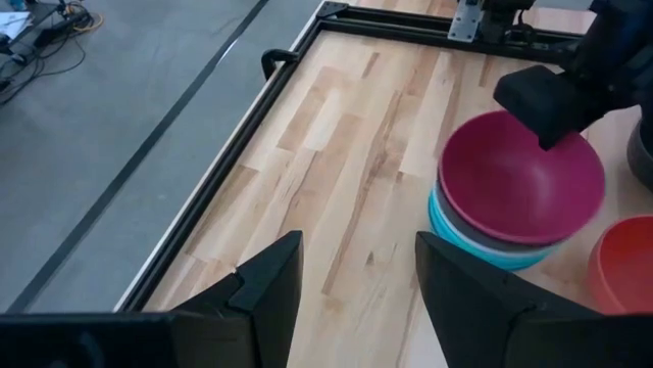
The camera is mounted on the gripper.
offset to the blue bowl located at (515, 262), gripper frame - Right 18.4 centimetres, down 13.5 centimetres, forward 20.0 centimetres.
the red bowl located at (524, 190) along-axis offset from the fingertips - 25.6 centimetres.
L/R of the red bowl located at (524, 190) w.r.t. gripper - Right.
